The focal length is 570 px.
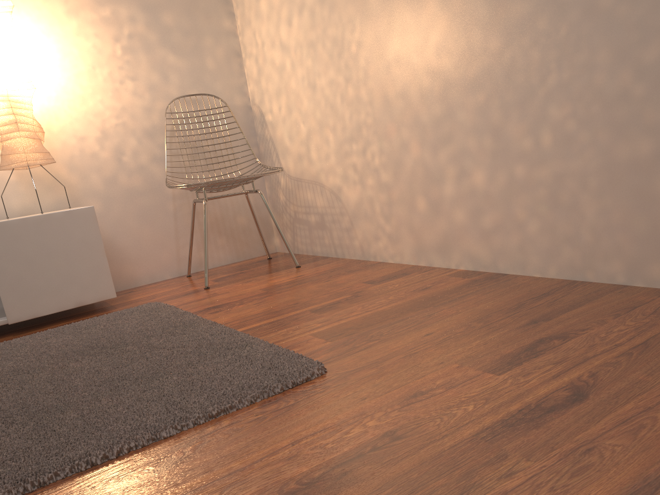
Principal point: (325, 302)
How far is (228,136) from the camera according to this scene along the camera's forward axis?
3089mm

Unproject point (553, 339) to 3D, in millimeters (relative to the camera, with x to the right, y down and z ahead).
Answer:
(523, 84, 1309)

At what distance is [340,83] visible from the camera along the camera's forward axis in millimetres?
2450

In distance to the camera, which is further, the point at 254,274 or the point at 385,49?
the point at 254,274

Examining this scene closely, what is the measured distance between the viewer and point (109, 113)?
2.75 m

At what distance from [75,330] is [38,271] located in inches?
13.8

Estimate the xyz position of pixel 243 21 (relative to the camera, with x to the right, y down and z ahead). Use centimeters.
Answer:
(-43, -147, 297)

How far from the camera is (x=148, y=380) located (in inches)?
55.4

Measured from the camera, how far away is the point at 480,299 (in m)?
1.72

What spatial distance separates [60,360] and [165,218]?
1386 millimetres

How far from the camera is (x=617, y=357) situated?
1.16 metres

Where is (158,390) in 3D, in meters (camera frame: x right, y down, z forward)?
(-0.39, 0.20, 1.33)

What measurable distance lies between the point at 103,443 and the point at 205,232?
1604 mm

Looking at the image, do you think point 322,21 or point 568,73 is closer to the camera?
point 568,73

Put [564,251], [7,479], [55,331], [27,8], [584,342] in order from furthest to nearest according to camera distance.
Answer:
[27,8], [55,331], [564,251], [584,342], [7,479]

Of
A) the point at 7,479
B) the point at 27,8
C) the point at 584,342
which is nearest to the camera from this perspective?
the point at 7,479

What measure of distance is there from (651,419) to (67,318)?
7.23 ft

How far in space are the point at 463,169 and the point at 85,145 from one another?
70.5 inches

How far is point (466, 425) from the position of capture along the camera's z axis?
0.98m

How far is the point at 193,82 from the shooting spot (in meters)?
2.95

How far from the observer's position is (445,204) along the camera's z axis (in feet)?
6.99

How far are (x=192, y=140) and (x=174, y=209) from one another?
36cm

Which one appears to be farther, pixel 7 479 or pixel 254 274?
pixel 254 274
